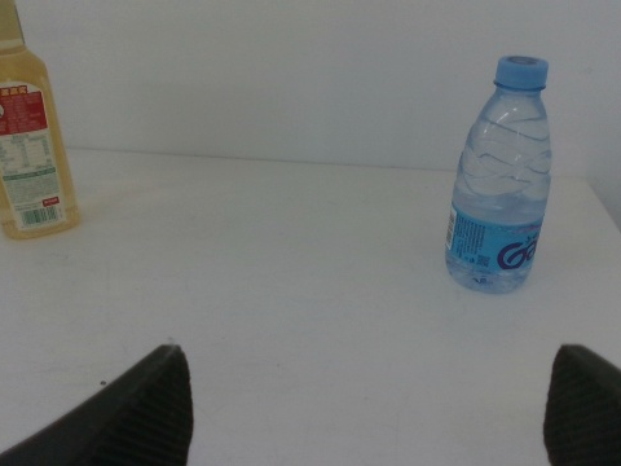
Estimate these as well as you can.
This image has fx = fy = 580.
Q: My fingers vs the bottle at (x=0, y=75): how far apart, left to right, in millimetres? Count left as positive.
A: 246
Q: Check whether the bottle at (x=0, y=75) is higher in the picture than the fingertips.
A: yes
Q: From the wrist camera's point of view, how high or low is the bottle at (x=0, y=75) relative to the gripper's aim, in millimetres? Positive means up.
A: 31
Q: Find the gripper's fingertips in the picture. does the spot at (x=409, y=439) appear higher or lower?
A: lower
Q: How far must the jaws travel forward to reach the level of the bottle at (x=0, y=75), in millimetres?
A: 324
